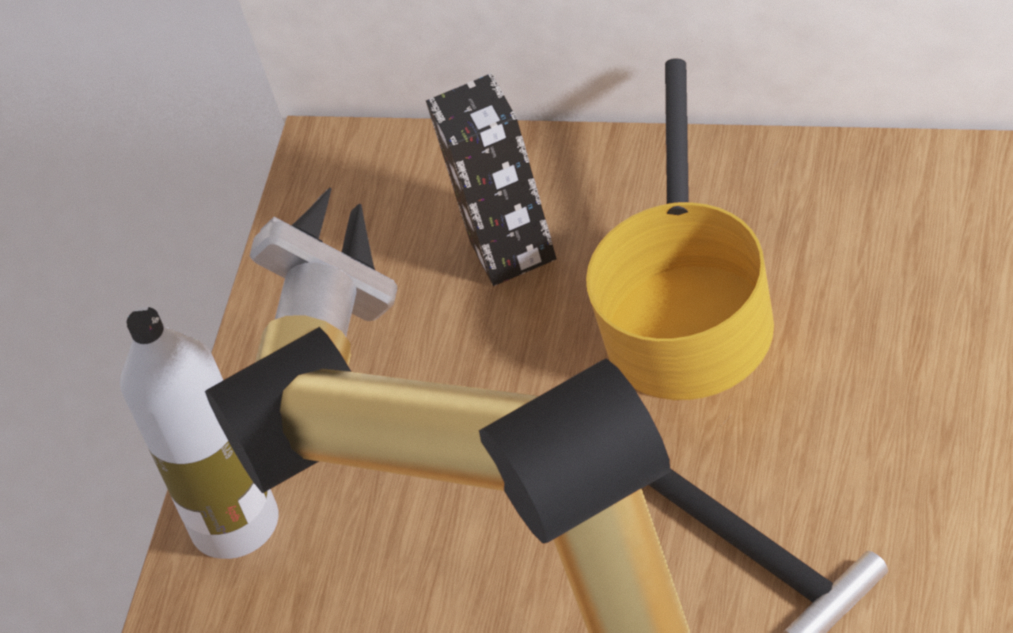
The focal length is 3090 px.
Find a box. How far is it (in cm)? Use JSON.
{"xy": [491, 178], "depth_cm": 297.2}
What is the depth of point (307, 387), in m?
2.479
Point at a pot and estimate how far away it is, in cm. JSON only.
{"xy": [681, 283], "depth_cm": 303.2}
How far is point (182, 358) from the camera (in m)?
2.749
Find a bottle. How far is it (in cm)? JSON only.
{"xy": [191, 439], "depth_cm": 279.0}
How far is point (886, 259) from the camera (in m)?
3.007
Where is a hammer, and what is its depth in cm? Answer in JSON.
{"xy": [778, 558], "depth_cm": 278.2}
